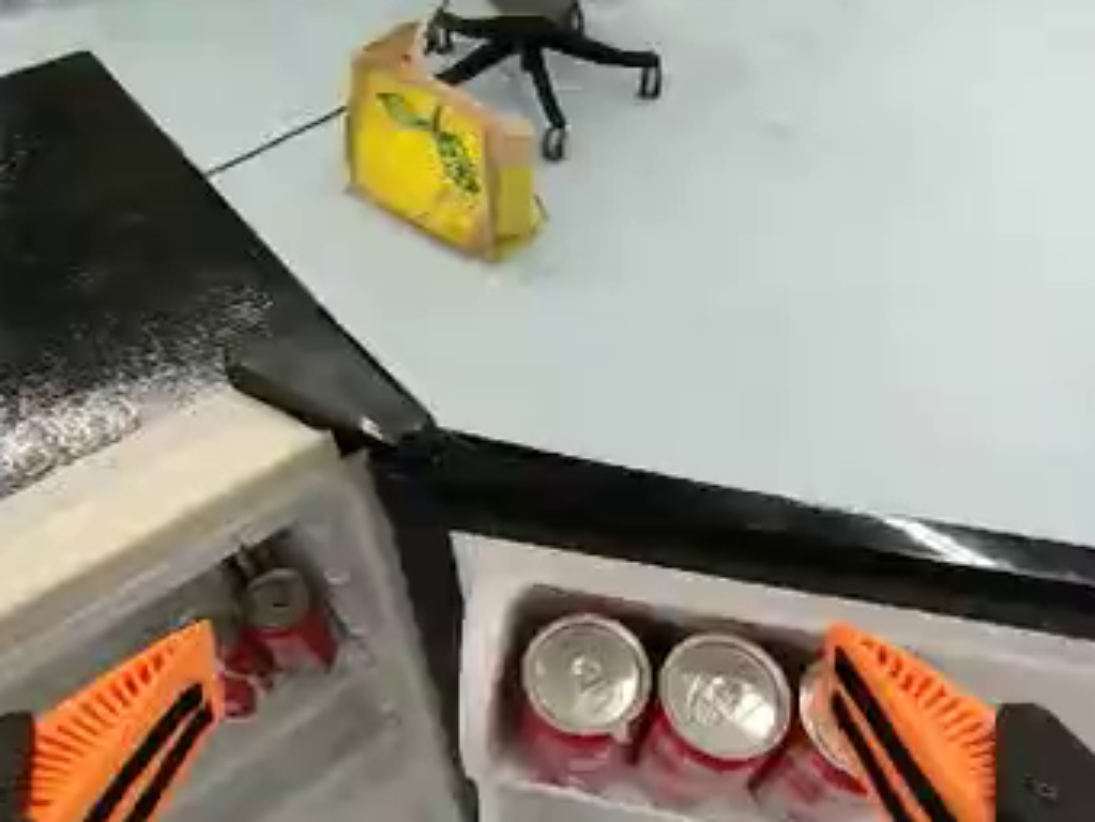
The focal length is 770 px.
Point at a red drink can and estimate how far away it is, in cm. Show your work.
Location: (720, 711)
Edge pixels: (655, 709), (777, 737)
Size in the image = sqrt((777 - 655)**2 + (737 - 709)**2) = 125 px
Physical size ~ 4.9 cm
Distance = focal length * physical size / size in the image = 770 * 4.9 / 125 = 30.2 cm
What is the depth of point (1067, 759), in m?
0.12
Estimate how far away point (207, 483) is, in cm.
29.4
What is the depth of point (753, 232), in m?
1.65
